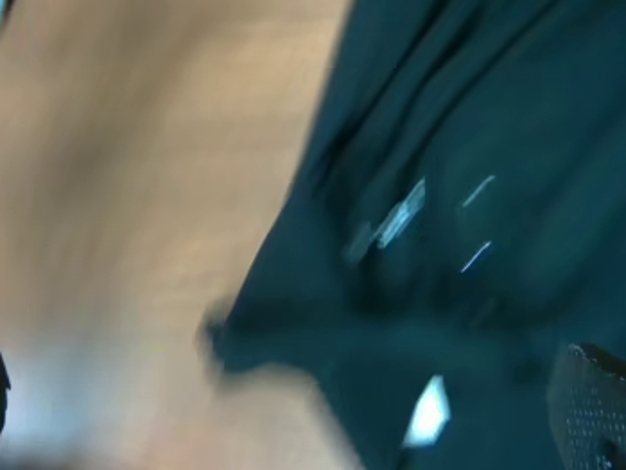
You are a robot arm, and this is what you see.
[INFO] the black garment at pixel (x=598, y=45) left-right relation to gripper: Right
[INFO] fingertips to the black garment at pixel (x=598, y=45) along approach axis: 23.9 cm
